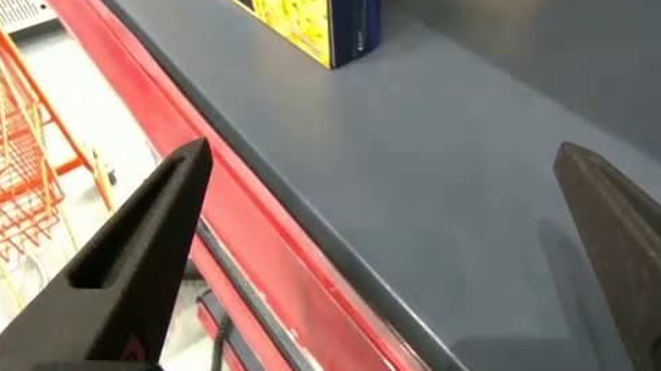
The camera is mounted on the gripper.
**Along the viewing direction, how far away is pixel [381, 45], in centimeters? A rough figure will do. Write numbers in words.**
twenty-seven centimetres

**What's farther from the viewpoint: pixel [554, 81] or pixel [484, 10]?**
pixel [484, 10]

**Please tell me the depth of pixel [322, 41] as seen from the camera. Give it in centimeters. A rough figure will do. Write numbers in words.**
twenty-five centimetres

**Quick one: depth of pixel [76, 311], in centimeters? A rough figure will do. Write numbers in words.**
seven centimetres

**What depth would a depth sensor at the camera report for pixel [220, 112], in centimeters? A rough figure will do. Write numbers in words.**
twenty-four centimetres

